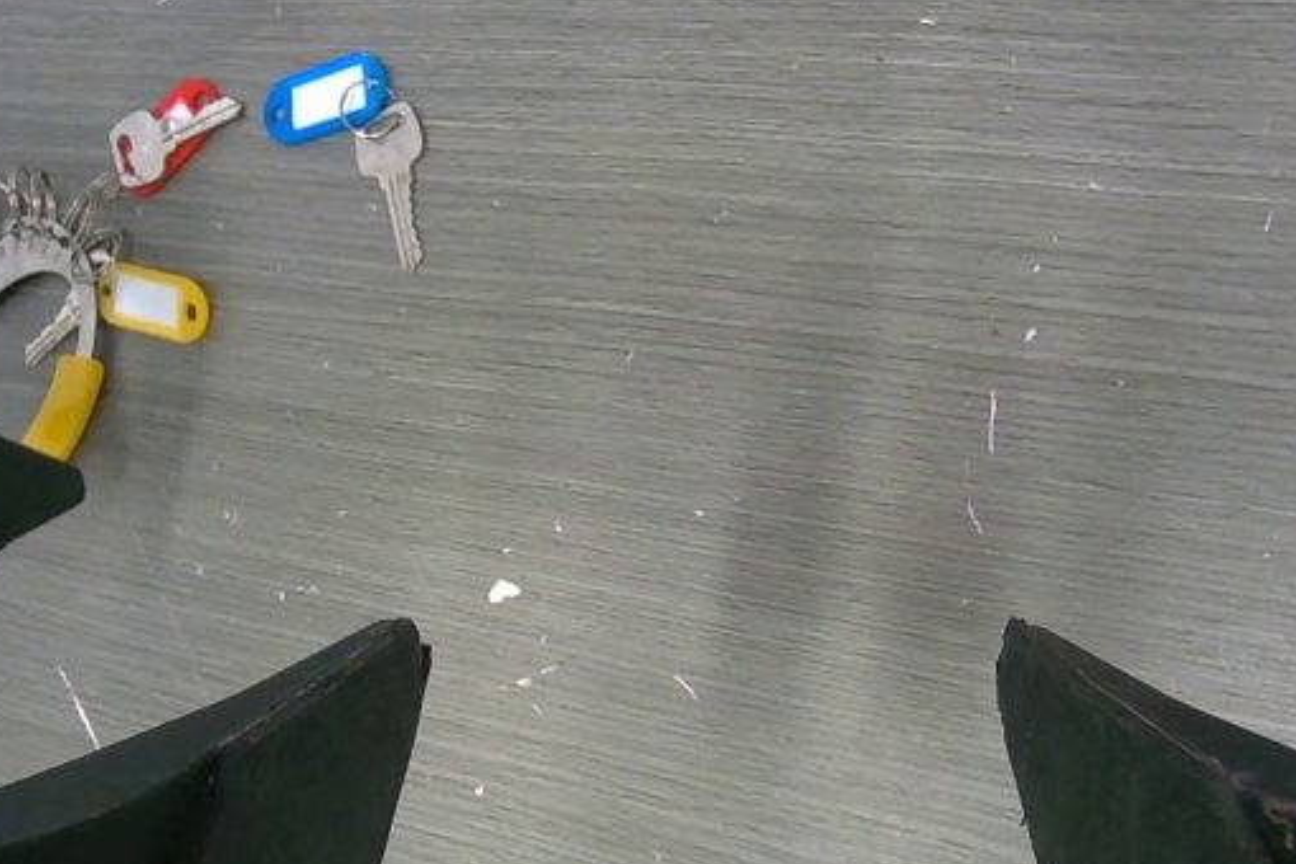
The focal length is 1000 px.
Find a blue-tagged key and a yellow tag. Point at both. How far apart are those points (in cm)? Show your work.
Blue-tagged key: pixel (341, 95), depth ≈ 31.7 cm
Yellow tag: pixel (143, 301), depth ≈ 33.9 cm
Difference in the image plane ≈ 9.8 cm
Depth difference = 33.9 - 31.7 = 2.2 cm
Straight-line distance = √(difference in the image plane² + depth difference²) = √(9.8² + 2.2²) = 10.0 cm
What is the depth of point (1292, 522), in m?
0.246
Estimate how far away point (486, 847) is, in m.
0.310
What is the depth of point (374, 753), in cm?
13.1
